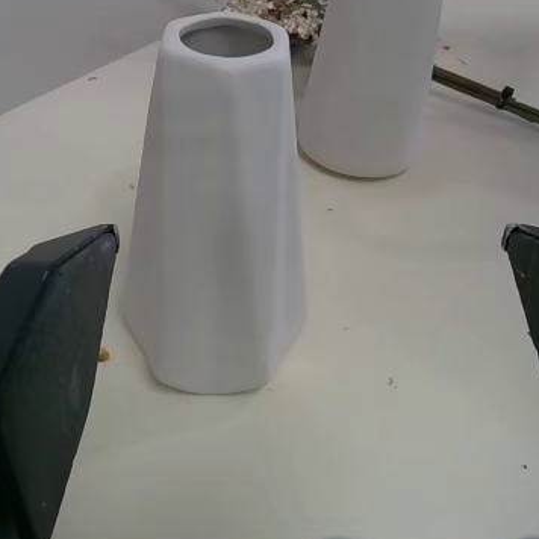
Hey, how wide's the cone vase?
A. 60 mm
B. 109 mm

A.

